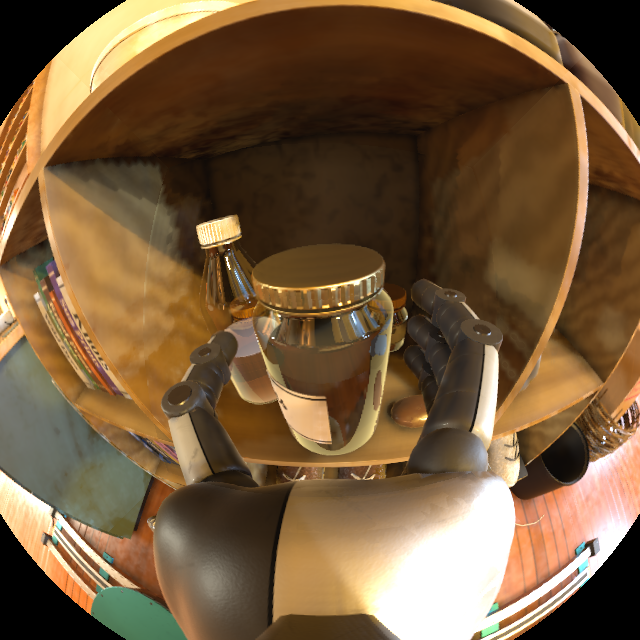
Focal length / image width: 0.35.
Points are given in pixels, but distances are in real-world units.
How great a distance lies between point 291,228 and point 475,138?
250 millimetres

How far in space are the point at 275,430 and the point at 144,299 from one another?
17.8cm

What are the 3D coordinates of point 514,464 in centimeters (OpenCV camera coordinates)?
(39.4, 29.3, 26.6)

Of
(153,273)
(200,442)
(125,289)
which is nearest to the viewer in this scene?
(200,442)

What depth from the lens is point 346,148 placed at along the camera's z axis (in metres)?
0.230

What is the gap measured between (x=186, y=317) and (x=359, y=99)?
273 millimetres

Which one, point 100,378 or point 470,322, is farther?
point 100,378

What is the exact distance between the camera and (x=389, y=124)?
17.5 centimetres

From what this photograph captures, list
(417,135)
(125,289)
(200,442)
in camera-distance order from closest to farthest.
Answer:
1. (200,442)
2. (125,289)
3. (417,135)

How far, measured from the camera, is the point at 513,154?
7.7 centimetres

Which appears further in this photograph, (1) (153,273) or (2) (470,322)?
(1) (153,273)

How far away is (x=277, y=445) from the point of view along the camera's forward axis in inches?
7.49

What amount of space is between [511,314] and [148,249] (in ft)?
1.001

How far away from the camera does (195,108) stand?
8.5 centimetres

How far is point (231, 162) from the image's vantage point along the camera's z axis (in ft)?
0.789

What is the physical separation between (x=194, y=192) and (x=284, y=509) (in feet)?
1.046

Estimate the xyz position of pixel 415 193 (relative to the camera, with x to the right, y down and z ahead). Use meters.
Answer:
(0.131, -0.173, 0.256)

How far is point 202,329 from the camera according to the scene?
0.258m

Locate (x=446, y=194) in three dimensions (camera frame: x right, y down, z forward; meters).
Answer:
(0.133, -0.132, 0.185)

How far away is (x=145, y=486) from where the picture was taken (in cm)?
50.4

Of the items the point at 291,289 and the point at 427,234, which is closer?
the point at 291,289

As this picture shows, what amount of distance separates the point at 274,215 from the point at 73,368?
0.459 metres

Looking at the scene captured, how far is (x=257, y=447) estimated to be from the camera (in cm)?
18.9
